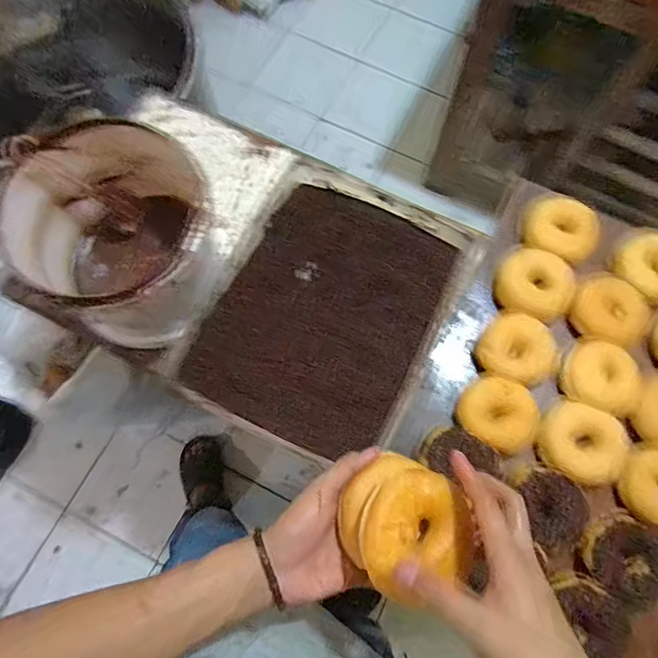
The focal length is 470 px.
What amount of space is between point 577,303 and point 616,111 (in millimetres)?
967

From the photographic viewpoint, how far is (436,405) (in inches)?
23.37

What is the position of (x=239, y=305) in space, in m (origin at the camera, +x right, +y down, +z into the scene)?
(-0.119, -0.030, 0.642)

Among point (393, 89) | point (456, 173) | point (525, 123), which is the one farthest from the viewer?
point (393, 89)

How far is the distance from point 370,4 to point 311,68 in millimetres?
368

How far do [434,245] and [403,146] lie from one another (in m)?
1.347

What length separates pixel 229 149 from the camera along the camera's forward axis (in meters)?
0.753

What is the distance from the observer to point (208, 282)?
608 millimetres

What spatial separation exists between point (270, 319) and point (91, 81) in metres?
0.827

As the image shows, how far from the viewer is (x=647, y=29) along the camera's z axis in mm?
1143

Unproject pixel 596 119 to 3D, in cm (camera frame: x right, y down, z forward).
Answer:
(75.5, -58.7, 130.9)

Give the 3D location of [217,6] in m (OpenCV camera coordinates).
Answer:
(-0.428, -1.245, 1.888)

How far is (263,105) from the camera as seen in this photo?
1.812m

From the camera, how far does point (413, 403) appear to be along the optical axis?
0.587m

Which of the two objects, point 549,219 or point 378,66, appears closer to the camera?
point 549,219

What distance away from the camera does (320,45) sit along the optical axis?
2.030 metres

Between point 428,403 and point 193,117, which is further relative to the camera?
point 193,117

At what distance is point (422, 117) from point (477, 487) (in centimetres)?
188.2

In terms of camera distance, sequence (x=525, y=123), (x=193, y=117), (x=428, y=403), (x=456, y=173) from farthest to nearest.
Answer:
(x=456, y=173) → (x=525, y=123) → (x=193, y=117) → (x=428, y=403)

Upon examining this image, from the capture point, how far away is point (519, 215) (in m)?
0.696

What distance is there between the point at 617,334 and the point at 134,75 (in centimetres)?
117.8

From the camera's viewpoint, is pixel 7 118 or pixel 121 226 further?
pixel 7 118

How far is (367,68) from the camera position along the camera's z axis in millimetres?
2036
